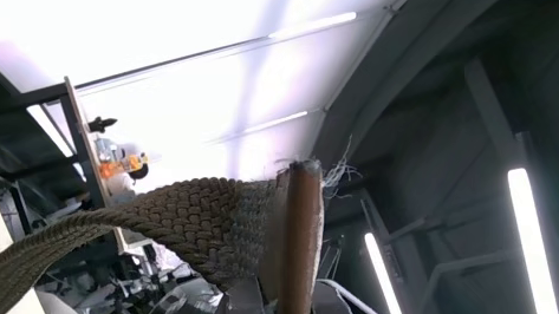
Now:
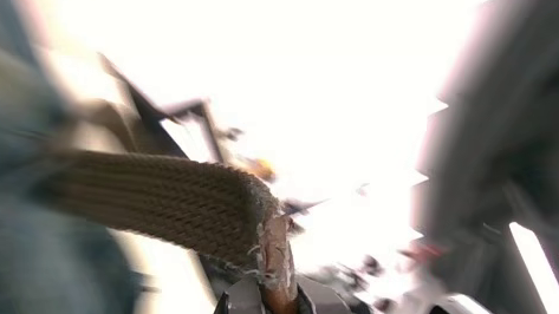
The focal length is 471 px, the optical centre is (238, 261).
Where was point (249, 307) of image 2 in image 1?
on the gripper
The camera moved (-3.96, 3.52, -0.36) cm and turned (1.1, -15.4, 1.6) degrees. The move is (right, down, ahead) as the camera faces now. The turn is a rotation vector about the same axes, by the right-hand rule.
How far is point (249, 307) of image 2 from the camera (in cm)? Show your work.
Match in image 1: it moves with the camera, so can't triangulate
Depth ≈ 7.8 cm
